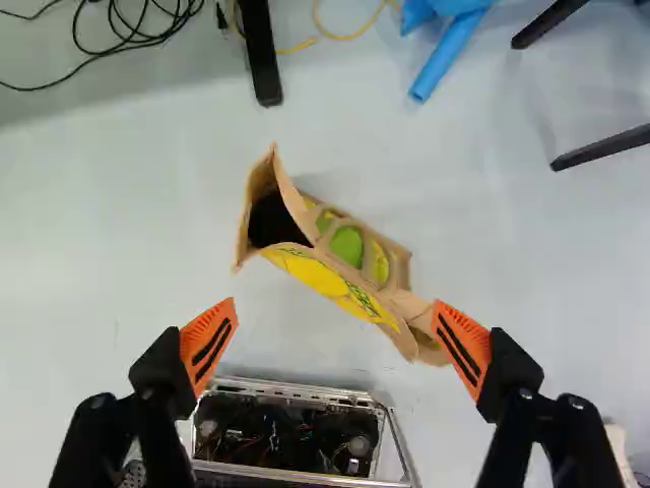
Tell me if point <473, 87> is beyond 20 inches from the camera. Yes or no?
yes
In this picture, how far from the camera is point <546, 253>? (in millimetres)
733 millimetres.
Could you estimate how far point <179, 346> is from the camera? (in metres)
That's 0.124 metres.
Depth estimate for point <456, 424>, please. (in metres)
Looks like 0.778 metres.
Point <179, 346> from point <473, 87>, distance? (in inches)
I'd say 35.5 inches.
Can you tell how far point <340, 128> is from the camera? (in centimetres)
Close to 68.5 centimetres.
